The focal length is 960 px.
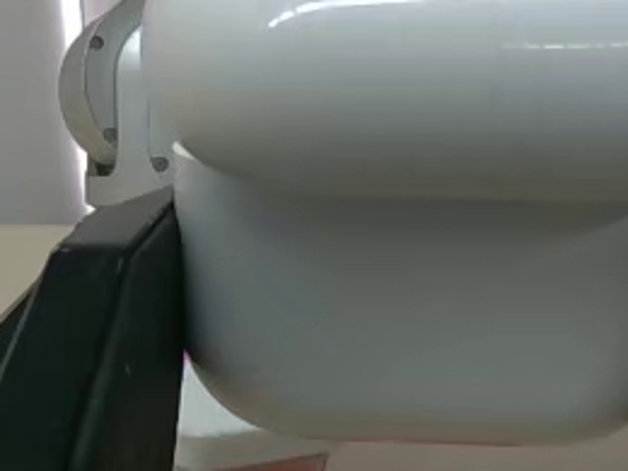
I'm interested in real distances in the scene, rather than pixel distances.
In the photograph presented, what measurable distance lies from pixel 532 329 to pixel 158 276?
0.116 feet

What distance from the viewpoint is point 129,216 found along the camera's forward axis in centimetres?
9.3

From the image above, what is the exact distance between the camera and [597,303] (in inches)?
3.51

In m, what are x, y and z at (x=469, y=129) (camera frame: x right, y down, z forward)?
(0.012, -0.008, 0.075)

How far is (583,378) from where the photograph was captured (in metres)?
0.092

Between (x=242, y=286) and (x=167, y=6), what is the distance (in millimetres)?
28

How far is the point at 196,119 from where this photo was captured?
79mm

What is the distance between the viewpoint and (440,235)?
0.088 meters

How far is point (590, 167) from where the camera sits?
0.251 ft

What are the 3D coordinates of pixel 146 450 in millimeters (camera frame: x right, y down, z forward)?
(-14, 18, 82)

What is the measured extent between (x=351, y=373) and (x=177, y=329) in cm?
1.8

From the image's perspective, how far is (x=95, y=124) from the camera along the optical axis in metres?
0.284

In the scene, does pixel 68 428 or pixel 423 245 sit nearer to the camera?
pixel 68 428

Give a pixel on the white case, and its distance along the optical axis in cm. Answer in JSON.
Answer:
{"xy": [443, 206], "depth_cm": 8.6}

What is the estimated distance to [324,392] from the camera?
3.75 inches

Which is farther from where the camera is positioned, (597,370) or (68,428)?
(597,370)
